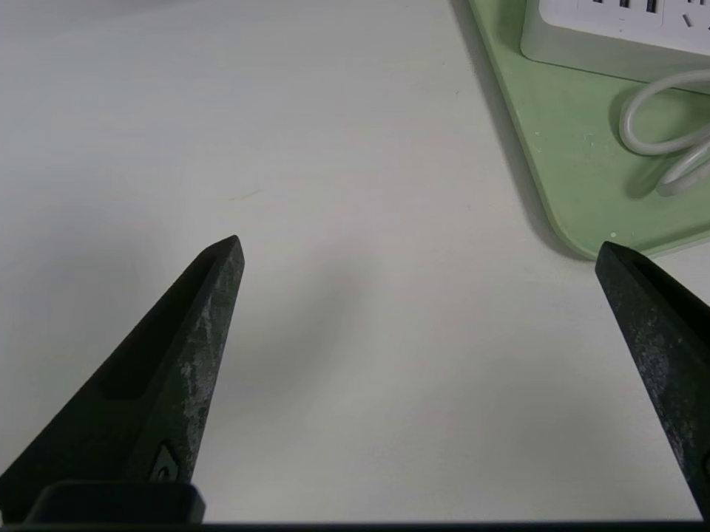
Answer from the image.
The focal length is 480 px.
Prompt: Roughly how far is the spot at pixel (171, 453) from the spot at pixel (77, 35) in the actual scene (centimeters)?
Response: 28.7

Prompt: Taking depth into account, what's the distance between the spot at pixel (504, 355) and the spot at pixel (329, 361) (centimeters)?
Response: 8.9

Prompt: Which one is deeper in the image, the spot at pixel (171, 453) or the spot at pixel (602, 181)?
Response: spot at pixel (602, 181)

Prompt: For the log: distance between the spot at pixel (602, 181) and the spot at pixel (71, 236) (centimeters)?
Response: 28.6

Prompt: The spot at pixel (504, 355) and the spot at pixel (77, 35): which of them is farther from the lens?
Response: spot at pixel (77, 35)

Prompt: depth of the spot at pixel (329, 361)
Answer in centimeters.
Response: 24.4

